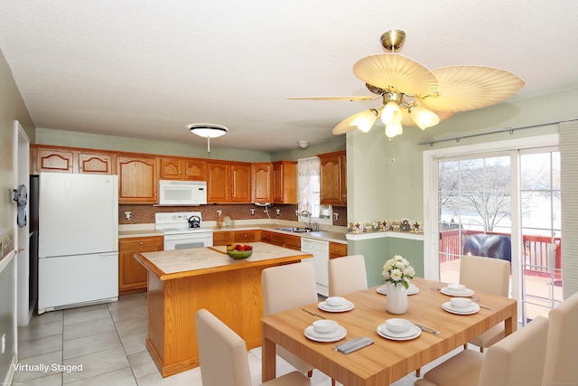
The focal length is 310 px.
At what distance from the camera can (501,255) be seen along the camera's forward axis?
331cm

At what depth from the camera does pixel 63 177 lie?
3.85m

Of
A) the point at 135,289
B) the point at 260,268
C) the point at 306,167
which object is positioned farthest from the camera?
the point at 306,167

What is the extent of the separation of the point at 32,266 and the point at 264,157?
4086mm

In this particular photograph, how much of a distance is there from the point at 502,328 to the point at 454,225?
63.8 inches

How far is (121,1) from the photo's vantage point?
5.11 ft

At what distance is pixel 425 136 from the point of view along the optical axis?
389 cm

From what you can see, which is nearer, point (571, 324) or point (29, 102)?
point (571, 324)

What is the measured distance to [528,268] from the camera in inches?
124

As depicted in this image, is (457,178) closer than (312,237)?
Yes

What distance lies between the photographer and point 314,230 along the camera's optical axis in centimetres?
530

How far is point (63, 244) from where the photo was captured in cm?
384

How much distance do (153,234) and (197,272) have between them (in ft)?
8.69

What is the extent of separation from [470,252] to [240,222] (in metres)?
4.02

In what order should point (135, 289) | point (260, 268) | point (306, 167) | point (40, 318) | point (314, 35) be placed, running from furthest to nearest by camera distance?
point (306, 167) > point (135, 289) > point (40, 318) > point (260, 268) > point (314, 35)

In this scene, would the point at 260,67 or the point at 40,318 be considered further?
the point at 40,318

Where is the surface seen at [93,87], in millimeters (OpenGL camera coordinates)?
(-1706, 922, -2748)

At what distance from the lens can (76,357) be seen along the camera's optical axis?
2.73 meters

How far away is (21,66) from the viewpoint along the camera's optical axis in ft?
7.57

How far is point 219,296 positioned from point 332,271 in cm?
102

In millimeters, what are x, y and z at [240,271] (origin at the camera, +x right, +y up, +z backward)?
(-438, -712, -2855)

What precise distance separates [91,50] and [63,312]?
329cm

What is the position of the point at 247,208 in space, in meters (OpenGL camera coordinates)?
(-0.82, -0.31, -6.31)
